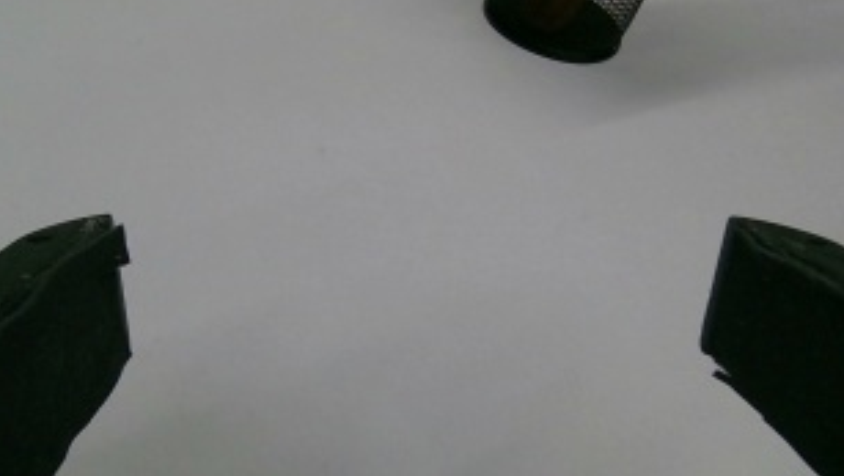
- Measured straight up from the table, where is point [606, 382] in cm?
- Its height is 0.0 cm.
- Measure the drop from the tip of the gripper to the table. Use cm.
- The drop is 7.5 cm.
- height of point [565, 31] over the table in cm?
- It's 1.5 cm up.
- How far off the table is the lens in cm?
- It's 16.2 cm up.
